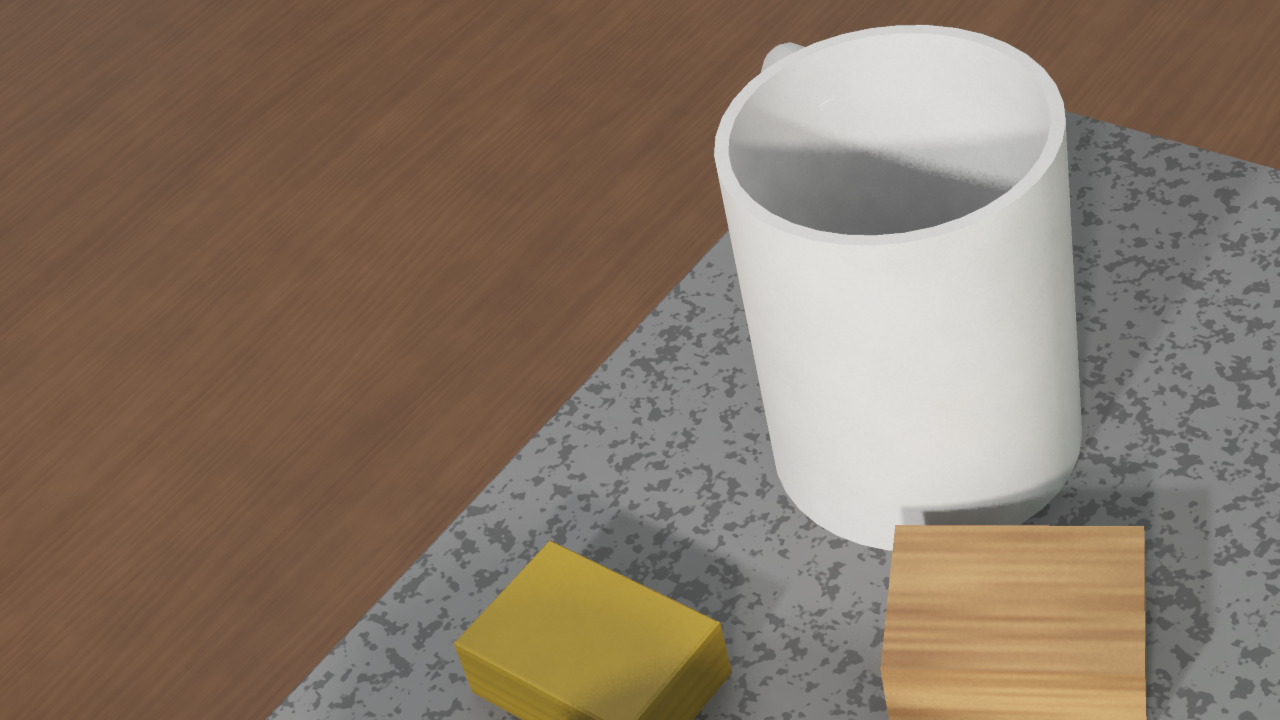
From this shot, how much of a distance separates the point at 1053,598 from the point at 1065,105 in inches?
58.46

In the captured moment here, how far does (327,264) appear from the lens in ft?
6.214

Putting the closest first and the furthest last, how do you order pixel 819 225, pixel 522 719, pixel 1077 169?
pixel 522 719, pixel 819 225, pixel 1077 169

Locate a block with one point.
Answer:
(1016, 623)

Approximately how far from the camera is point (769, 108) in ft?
1.535

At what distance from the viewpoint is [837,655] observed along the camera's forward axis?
0.464 meters

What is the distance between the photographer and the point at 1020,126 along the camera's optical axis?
0.465 metres

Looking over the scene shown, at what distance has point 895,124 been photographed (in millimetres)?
484

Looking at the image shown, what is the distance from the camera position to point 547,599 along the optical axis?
0.466 m

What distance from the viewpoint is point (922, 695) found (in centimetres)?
43.7

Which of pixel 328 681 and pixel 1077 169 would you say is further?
pixel 1077 169

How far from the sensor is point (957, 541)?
0.453 m

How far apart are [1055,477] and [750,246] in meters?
0.097

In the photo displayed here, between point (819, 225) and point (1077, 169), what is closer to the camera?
point (819, 225)

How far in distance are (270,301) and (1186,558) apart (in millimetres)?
1477

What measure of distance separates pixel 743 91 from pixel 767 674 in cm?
12.7

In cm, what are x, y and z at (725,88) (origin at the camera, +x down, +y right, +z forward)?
(-25.2, 7.9, 197.5)

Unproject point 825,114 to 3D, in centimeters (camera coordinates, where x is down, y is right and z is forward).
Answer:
(-5.5, 4.2, 47.9)
